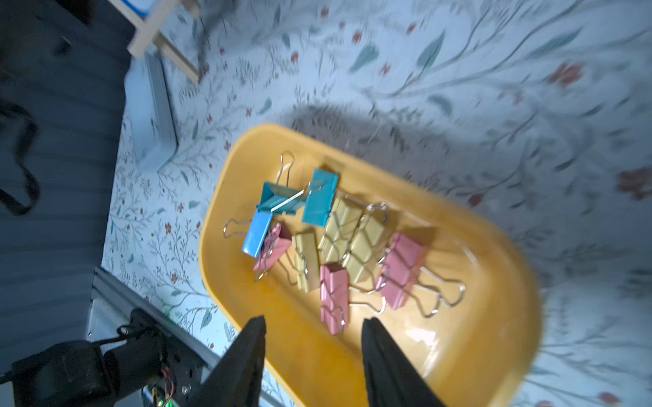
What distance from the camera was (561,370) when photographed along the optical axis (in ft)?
0.479

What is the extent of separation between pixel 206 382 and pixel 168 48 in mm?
399

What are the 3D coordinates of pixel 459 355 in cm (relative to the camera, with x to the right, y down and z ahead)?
(10.4, 10.6, 16.5)

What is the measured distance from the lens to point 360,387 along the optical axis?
0.185m

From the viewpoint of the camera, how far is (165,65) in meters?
0.430

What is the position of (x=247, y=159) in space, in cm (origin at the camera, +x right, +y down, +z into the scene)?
(-6.8, -3.7, 22.7)

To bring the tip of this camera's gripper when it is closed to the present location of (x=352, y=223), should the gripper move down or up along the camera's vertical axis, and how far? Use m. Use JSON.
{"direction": "up", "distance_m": 0.031}

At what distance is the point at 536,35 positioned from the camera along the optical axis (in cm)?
16.4

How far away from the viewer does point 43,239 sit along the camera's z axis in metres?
0.448

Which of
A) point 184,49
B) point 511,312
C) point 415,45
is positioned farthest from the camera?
point 184,49

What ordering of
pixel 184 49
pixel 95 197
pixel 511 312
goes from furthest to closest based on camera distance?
pixel 95 197 > pixel 184 49 > pixel 511 312

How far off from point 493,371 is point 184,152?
432mm

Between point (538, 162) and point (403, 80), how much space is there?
0.390ft

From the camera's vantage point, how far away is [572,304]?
0.146m

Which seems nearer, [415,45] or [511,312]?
[511,312]

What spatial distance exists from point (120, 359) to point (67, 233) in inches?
13.05

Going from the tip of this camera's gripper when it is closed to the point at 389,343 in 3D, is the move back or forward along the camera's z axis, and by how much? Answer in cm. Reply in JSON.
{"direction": "back", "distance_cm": 1.9}

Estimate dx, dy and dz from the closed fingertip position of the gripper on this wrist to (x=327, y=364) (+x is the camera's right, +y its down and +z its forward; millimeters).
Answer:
(9, 80, 99)

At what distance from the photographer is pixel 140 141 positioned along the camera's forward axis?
0.394 meters

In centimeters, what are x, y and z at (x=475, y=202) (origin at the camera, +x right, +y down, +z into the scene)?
(12.3, 0.3, 17.5)

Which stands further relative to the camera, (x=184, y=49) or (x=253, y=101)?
(x=184, y=49)

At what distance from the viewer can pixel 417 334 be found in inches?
7.26

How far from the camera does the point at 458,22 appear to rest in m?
0.190

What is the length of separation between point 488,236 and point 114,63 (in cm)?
72.1

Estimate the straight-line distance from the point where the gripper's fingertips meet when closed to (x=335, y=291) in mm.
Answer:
116

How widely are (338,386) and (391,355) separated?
0.144 meters
